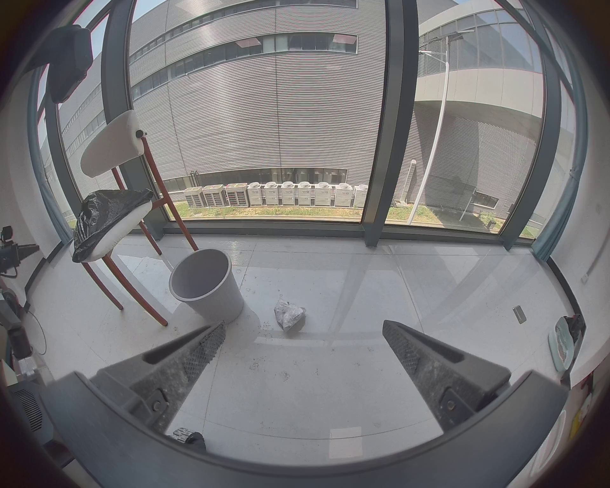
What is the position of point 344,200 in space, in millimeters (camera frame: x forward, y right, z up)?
(925, 236, 255)

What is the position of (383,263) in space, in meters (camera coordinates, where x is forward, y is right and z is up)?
(0.831, 0.428, -0.102)

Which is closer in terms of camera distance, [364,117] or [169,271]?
[364,117]

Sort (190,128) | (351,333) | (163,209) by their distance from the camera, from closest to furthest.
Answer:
(351,333)
(190,128)
(163,209)

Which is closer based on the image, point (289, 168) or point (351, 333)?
point (351, 333)

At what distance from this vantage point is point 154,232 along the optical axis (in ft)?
3.093

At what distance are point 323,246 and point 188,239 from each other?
733 mm

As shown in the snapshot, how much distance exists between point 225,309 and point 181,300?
16.0 cm

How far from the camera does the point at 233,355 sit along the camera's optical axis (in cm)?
49.7

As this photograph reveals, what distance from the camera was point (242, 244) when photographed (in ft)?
3.108

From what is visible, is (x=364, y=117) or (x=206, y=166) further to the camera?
(x=206, y=166)

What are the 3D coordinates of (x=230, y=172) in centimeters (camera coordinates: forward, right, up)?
(84.2, -41.9, 40.8)

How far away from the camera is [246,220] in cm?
102.6

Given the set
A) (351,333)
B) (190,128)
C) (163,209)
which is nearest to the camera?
(351,333)

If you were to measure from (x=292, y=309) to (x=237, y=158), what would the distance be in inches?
31.49

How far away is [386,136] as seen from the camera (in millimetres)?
612

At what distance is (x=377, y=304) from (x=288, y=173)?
30.65 inches

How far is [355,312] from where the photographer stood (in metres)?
0.631

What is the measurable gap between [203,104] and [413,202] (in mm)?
1297

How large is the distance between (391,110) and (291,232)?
0.803 meters

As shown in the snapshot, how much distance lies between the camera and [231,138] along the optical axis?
72.2cm

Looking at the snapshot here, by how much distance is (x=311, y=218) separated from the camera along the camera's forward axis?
1010 mm

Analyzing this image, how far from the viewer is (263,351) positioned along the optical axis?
51.7 cm
